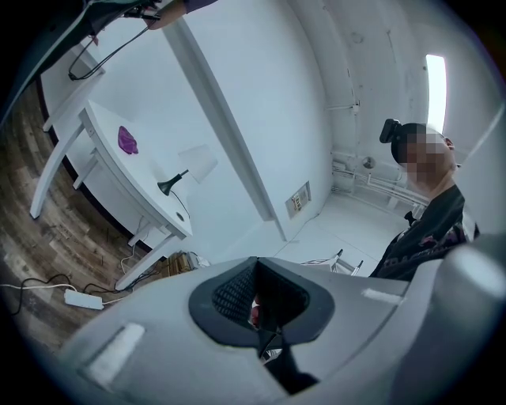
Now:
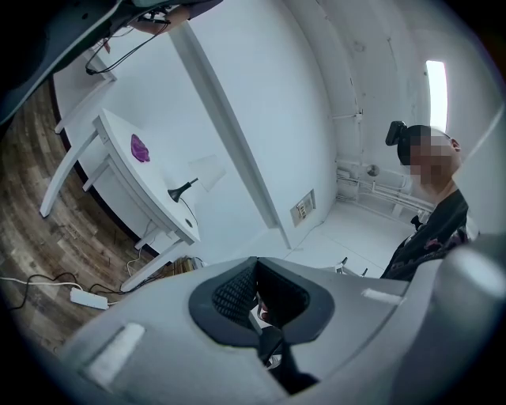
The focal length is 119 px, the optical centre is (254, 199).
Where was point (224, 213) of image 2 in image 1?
[218, 206]
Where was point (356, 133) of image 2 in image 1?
[353, 125]
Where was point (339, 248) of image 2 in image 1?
[335, 240]
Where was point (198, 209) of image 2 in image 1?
[190, 202]
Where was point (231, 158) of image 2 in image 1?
[224, 149]
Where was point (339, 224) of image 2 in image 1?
[334, 216]
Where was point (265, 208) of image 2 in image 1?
[260, 200]
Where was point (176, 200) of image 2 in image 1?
[167, 193]
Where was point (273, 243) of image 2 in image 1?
[268, 235]
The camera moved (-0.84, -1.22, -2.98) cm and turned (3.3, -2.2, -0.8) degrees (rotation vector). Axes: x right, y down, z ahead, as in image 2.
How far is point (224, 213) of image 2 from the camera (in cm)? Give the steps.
Same point in image 1: (218, 206)
Lens distortion: small
Corrected for the turn = (218, 206) rotated by (-3.3, 2.2, 0.8) degrees = (223, 212)
Disparity in x = 223 - 224 = -1 px, too small to triangulate
Depth: about 126.3 cm
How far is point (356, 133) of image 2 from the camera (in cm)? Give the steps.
Same point in image 1: (353, 125)
Lens distortion: too large to triangulate
Depth: about 133.1 cm
